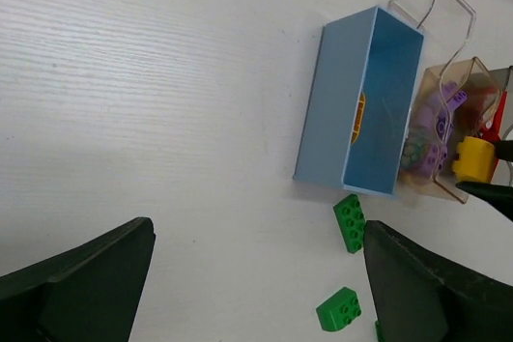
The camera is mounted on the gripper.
Suppose the green brick @ (340, 309) and the yellow lego @ (475, 164) switched positions. On which side of the green brick @ (340, 309) would the yellow lego @ (475, 164) then be, right or left? -> left
If only the left half of the picture were blacked out, would the green brick @ (340, 309) be mostly blacked out too? -> no
